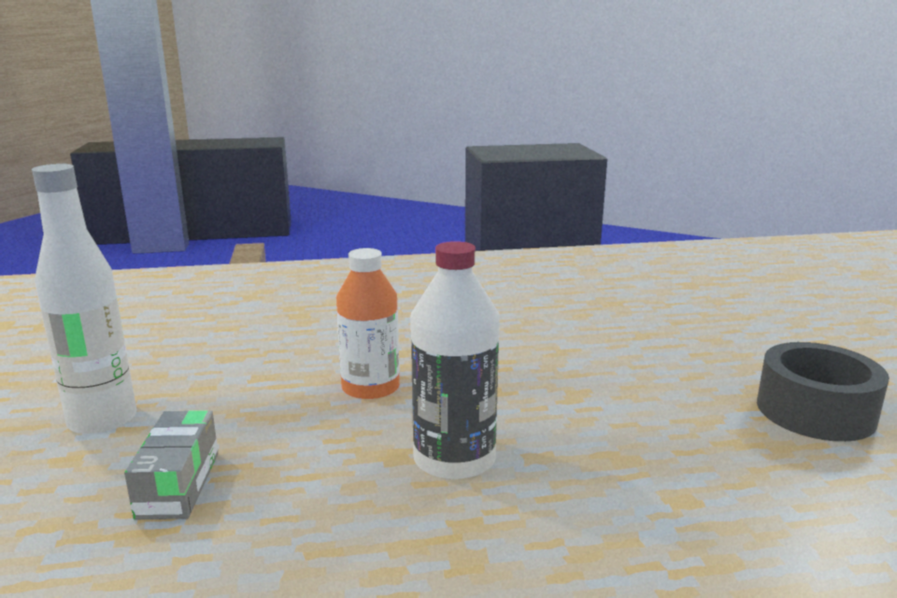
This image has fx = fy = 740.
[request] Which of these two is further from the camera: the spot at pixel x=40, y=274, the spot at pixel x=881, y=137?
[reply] the spot at pixel x=881, y=137
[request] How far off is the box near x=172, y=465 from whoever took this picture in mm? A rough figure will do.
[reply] 538 mm
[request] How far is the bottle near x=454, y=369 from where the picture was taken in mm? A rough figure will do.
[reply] 559 mm
